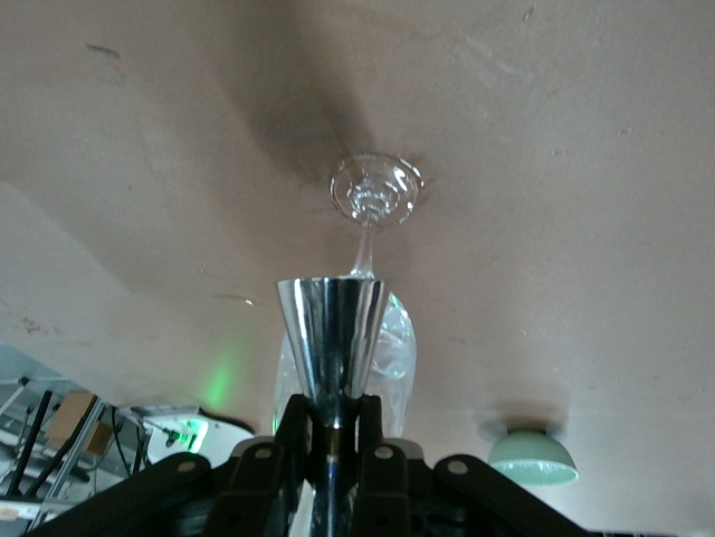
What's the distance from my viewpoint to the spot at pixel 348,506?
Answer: around 13.4 cm
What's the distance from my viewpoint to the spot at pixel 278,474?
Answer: around 10.8 cm
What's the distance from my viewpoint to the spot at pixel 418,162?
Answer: around 31.0 cm
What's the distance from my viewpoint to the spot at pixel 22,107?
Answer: around 31.2 cm
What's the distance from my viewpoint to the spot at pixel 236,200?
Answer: around 36.1 cm
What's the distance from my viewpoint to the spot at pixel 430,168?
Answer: around 31.2 cm
